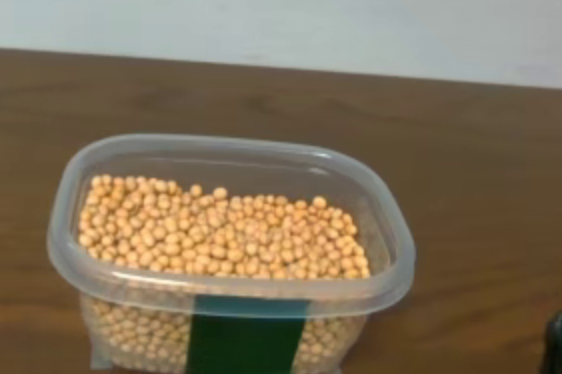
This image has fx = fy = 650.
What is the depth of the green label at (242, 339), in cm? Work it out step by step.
Physical span ≈ 4.7 cm
Edges: (190, 331), (296, 348)
Apparent span = √((296 − 190)² + (348 − 331)²) = 107 px
Depth = focal length × physical span ÷ apparent span = 650 × 4.7 ÷ 107 = 28.6 cm
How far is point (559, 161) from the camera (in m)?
0.527
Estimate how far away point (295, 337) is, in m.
0.272
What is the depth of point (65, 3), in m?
0.586
